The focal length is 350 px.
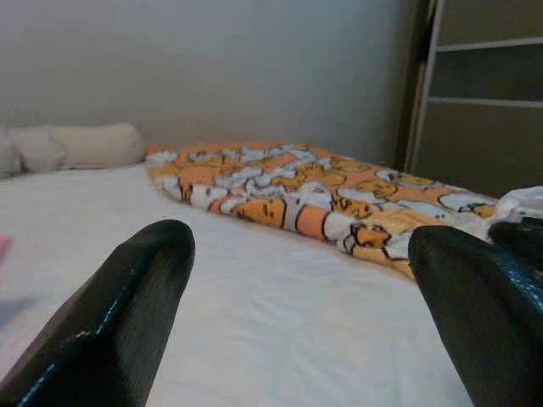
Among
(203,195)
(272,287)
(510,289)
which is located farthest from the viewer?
(203,195)

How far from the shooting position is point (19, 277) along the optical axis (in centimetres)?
51.2

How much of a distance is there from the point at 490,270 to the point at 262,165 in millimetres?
1027

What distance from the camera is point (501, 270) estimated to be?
68 mm

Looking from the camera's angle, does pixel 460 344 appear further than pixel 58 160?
No

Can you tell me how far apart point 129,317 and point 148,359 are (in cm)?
1.7

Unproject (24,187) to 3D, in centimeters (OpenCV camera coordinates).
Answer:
(-65.0, -4.4, 90.0)

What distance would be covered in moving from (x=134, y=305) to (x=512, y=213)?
0.248 m

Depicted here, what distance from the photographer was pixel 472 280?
0.237 ft

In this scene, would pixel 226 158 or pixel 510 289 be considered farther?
pixel 226 158

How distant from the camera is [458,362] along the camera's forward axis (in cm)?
8.0

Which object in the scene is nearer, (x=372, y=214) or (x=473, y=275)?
(x=473, y=275)

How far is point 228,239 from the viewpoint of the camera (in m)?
0.640

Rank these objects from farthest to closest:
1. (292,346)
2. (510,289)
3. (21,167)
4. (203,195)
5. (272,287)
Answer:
(21,167)
(203,195)
(272,287)
(292,346)
(510,289)

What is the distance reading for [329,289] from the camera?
49.4cm

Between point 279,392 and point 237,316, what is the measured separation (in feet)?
0.392

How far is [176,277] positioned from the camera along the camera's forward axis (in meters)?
0.089

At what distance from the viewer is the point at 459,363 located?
0.262ft

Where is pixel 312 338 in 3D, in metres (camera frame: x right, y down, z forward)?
(0.044, 0.155, 0.401)

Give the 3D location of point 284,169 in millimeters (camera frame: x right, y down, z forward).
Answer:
(30, -105, 1034)

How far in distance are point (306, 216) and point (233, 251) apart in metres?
0.147

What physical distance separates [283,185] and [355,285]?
44.9 cm

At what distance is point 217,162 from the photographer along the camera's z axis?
1134 millimetres
